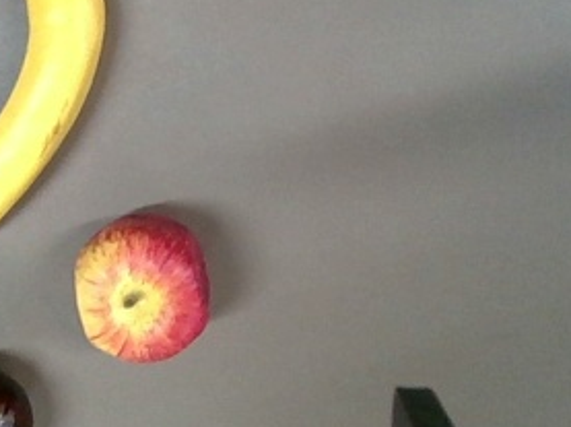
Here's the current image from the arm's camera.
Would denying that the apple at (143, 281) is to the right of the banana at (9, 157) be a mistake?
yes
Would turning the camera to the left make the banana at (9, 157) drift toward the edge of the frame?
no
If the photo were flipped upside down, which of the banana at (9, 157) or the apple at (143, 281) would end up nearer the top edge?
the apple
